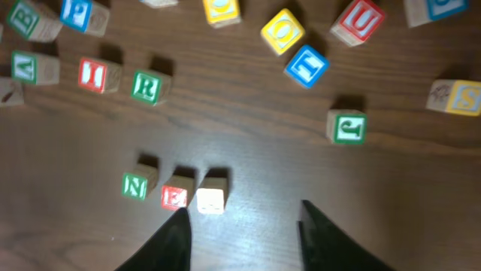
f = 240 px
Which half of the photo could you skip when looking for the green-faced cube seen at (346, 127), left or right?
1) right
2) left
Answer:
2
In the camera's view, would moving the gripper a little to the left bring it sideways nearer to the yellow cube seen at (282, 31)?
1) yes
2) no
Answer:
2
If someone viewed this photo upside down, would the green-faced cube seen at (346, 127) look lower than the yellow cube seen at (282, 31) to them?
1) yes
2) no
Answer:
2
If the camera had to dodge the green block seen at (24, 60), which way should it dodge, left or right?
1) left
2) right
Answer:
2
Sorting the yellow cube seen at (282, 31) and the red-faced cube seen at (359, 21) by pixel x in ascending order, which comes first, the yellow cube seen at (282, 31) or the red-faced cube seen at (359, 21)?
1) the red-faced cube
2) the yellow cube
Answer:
2
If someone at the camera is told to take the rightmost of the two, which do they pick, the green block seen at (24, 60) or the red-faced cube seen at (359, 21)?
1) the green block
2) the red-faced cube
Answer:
2
